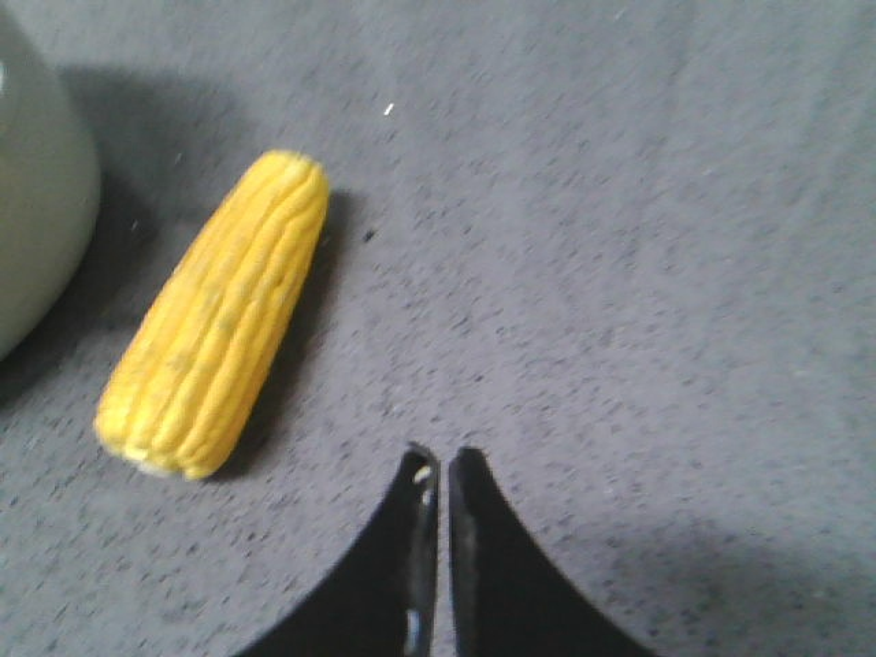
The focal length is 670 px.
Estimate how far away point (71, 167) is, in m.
0.30
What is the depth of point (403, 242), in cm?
32.5
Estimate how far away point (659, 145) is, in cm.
35.2
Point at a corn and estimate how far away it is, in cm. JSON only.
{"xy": [181, 393], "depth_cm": 23.8}
